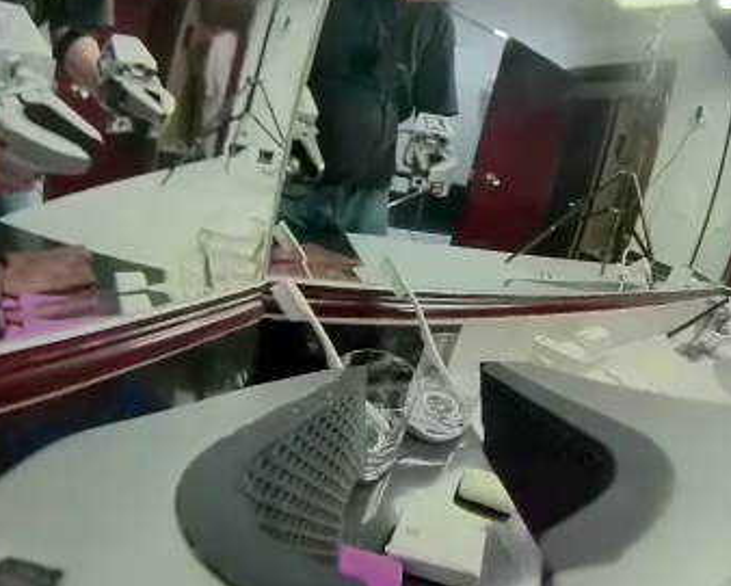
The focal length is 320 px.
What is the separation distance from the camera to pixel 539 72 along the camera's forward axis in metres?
1.489

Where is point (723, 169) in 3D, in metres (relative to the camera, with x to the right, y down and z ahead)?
(1.627, -0.453, 0.878)

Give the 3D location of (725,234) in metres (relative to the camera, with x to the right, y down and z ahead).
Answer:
(1.656, -0.152, 0.962)

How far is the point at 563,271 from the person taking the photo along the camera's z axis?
1.142m

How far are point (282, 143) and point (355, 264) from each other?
0.505 m

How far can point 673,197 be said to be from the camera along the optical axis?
112.3cm

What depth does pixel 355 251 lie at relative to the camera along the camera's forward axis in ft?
2.784

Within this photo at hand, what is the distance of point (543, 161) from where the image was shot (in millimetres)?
1799

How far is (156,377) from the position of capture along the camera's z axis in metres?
0.246

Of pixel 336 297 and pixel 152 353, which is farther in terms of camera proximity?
pixel 336 297

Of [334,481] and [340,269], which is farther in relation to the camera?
[340,269]

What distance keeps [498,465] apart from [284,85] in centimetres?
28.0

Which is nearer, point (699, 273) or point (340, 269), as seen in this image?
point (340, 269)

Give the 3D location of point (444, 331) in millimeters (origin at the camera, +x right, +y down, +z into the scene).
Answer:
(92, 48, 388)

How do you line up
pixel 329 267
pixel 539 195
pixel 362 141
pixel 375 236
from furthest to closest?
pixel 539 195 → pixel 375 236 → pixel 362 141 → pixel 329 267

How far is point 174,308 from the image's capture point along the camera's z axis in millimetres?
240

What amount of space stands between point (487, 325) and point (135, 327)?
37.2 cm

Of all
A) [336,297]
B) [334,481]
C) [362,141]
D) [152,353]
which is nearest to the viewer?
[334,481]

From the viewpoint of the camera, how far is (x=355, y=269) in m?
0.734

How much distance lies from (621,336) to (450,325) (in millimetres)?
465

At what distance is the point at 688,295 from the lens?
0.653 meters

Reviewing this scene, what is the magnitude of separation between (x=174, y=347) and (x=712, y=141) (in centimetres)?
199.0

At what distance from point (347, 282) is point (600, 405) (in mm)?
290
